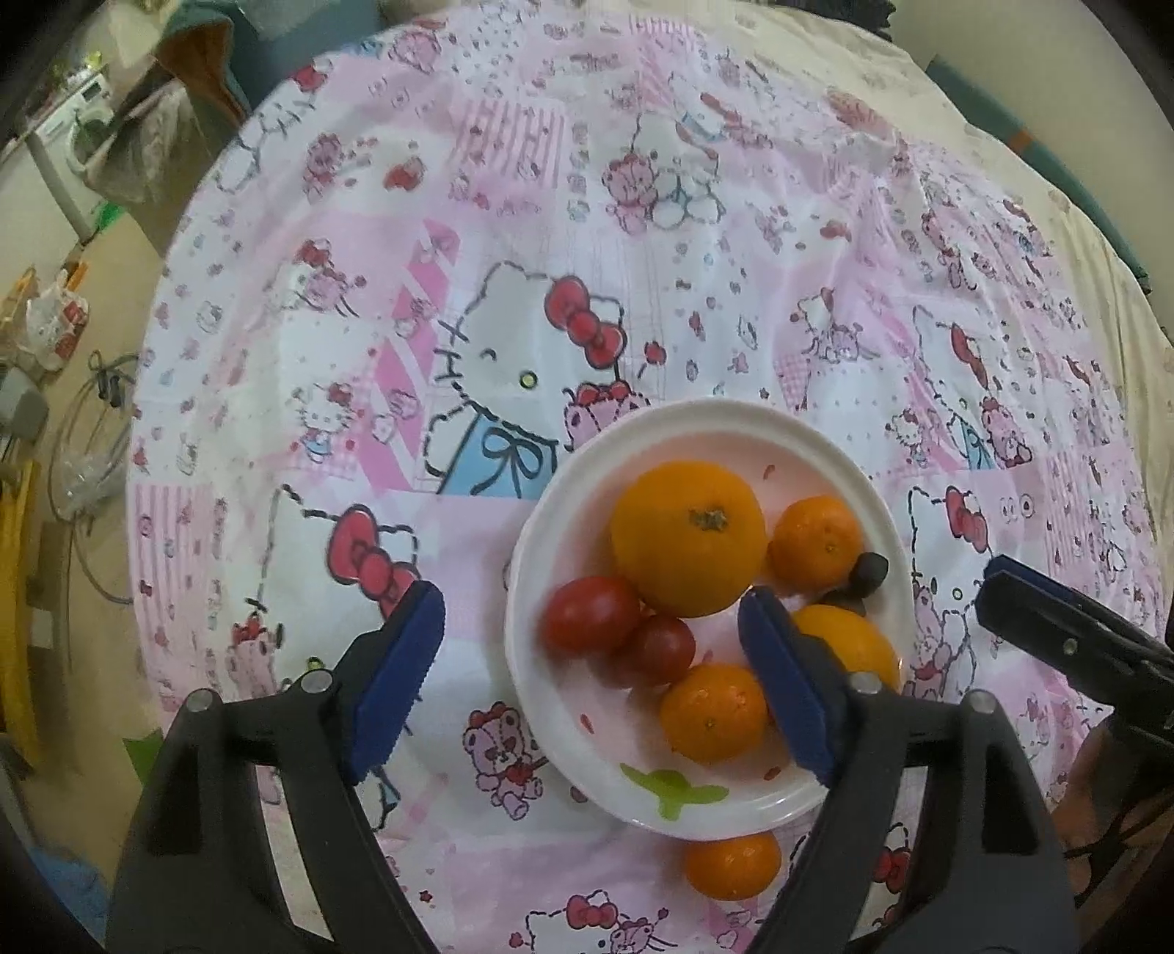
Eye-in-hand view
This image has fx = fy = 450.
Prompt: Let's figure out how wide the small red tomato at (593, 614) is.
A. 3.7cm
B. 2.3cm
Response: A

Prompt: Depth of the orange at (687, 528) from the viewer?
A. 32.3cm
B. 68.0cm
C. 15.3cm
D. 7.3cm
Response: C

